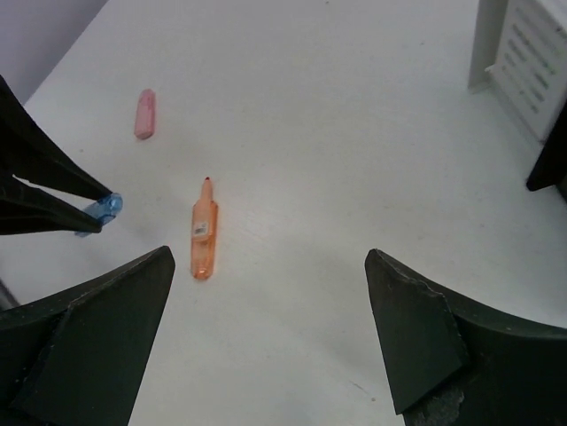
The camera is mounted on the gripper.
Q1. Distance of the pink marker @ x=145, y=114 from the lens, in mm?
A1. It's roughly 479 mm from the lens.

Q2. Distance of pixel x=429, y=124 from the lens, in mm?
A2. It's roughly 328 mm from the lens.

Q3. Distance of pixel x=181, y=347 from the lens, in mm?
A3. It's roughly 332 mm from the lens.

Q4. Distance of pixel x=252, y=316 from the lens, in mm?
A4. It's roughly 318 mm from the lens.

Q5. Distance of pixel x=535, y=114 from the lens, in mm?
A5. It's roughly 254 mm from the lens.

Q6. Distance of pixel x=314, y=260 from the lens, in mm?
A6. It's roughly 317 mm from the lens.

